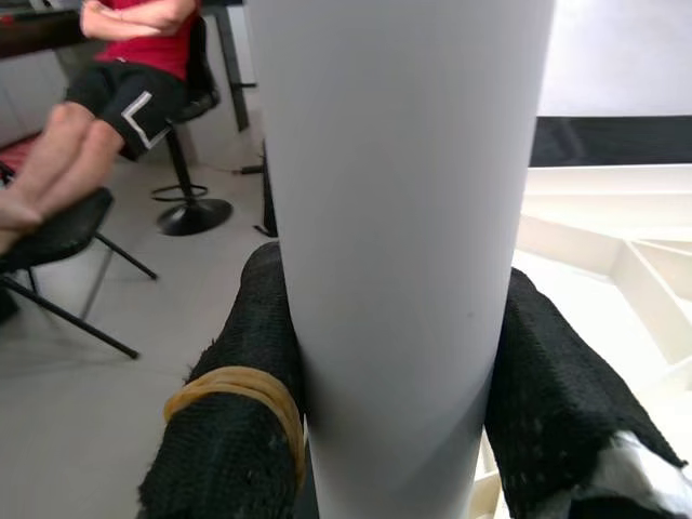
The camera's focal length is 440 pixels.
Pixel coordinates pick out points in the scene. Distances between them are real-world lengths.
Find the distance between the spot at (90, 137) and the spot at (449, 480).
132.3 cm.
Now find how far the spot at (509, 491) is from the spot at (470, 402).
1.3 cm.
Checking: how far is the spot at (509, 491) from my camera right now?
6.3 cm.
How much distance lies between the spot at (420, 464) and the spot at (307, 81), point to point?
6.1 cm.
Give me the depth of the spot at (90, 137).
115.6 cm.
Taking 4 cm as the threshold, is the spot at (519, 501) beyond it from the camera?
Yes.
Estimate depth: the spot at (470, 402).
6.7 cm.
